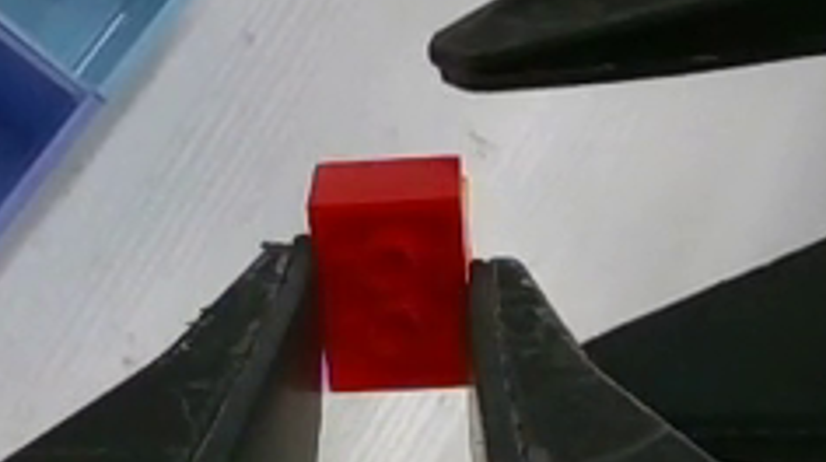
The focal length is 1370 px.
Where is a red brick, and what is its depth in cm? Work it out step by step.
Pixel: (390, 264)
Endpoints: (384, 158), (400, 388)
Apparent size = sqrt((400 - 384)^2 + (388 - 158)^2) = 231 px
True size: about 2.5 cm
Depth = focal length * true size / apparent size = 1370 * 2.5 / 231 = 14.8 cm
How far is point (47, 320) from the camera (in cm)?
38.6
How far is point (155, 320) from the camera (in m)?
0.401
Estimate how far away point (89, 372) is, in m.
0.390
